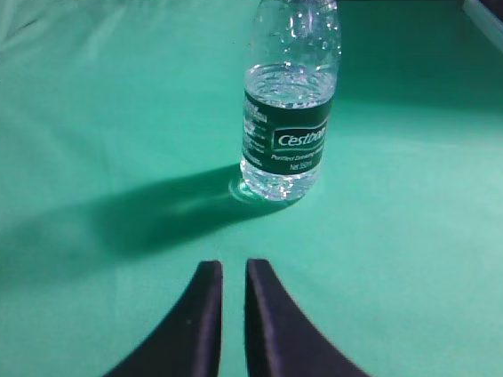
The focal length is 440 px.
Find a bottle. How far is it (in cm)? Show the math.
Pixel: (294, 52)
Endpoints: (245, 81), (332, 94)
Apparent size = √((332 - 245)² + (94 - 81)²) = 88 px
Physical size ≈ 5.5 cm
Depth = focal length · physical size / apparent size = 440 · 5.5 / 88 = 27.5 cm
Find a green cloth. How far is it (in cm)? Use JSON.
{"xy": [92, 143], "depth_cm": 38.7}
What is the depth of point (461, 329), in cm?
25.2
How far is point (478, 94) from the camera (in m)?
0.457
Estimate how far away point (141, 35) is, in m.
0.569
